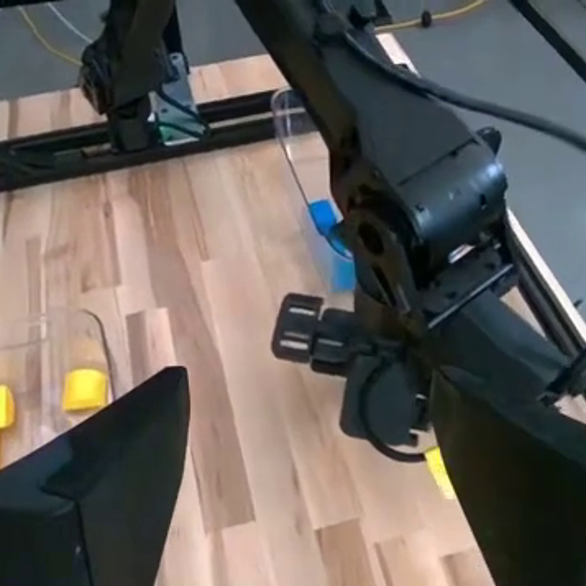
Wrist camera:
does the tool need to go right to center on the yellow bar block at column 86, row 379 No.
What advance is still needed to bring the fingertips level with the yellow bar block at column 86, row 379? Approximately 13.4 inches.
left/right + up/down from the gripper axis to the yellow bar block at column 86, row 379 Left by 7.1 inches; down by 7.5 inches.
